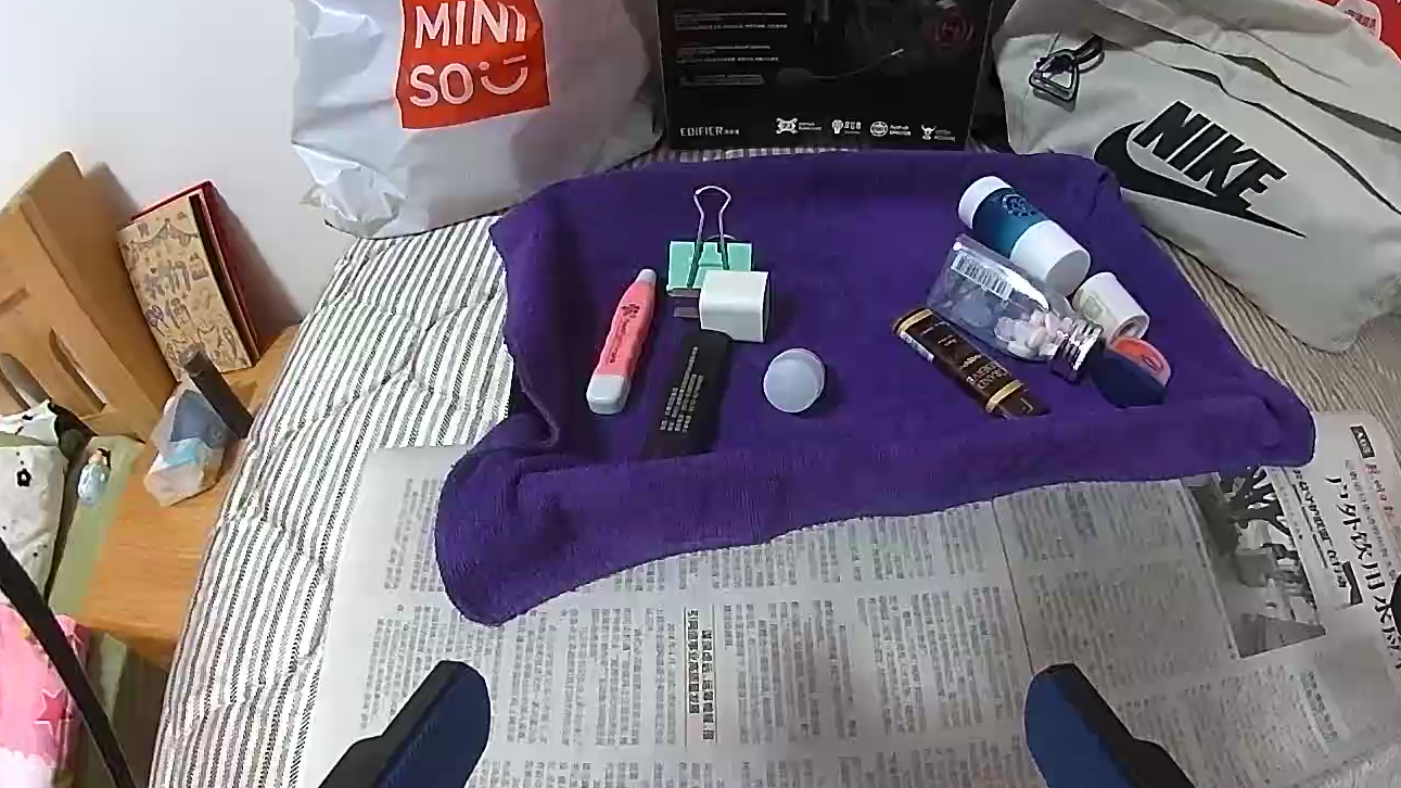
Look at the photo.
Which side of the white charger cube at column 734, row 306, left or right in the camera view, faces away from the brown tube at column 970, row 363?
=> left
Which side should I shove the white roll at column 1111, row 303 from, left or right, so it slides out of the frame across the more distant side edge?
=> right
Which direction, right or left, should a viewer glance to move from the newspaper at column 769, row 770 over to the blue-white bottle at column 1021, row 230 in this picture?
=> right
